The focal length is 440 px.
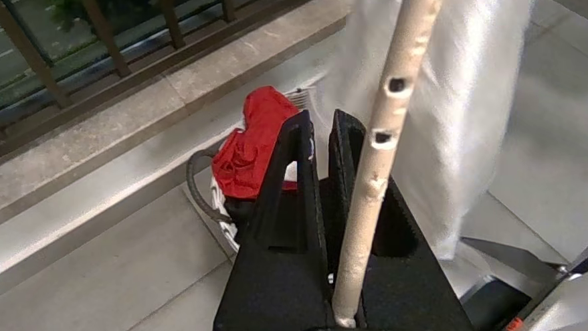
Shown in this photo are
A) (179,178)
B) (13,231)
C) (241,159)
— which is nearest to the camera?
(241,159)

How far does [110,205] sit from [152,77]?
32.2 centimetres

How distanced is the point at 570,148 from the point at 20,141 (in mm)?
1284

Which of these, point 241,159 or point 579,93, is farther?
point 579,93

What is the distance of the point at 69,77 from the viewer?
828mm

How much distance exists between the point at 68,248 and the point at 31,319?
0.163 metres

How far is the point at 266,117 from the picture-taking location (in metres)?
0.740

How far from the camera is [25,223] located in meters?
0.878

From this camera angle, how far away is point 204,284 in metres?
0.989

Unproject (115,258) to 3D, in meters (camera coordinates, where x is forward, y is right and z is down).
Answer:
(1.013, -0.416, 0.215)

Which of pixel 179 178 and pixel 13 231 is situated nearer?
pixel 13 231

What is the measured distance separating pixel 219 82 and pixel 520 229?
2.543 ft

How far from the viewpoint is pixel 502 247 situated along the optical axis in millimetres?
771

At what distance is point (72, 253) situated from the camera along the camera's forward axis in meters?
1.016

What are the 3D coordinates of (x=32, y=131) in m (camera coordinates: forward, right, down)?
(0.804, -0.494, -0.065)

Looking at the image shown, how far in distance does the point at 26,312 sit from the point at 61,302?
0.076 meters

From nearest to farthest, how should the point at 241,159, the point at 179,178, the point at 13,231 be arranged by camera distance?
1. the point at 241,159
2. the point at 13,231
3. the point at 179,178

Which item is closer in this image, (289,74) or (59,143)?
(59,143)

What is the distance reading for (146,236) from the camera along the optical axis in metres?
1.037

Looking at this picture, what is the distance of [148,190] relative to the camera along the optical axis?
105.0 cm

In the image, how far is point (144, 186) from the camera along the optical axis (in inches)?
40.66

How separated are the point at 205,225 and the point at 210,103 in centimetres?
30.4

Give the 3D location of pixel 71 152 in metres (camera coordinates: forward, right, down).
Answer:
(0.834, -0.434, -0.027)
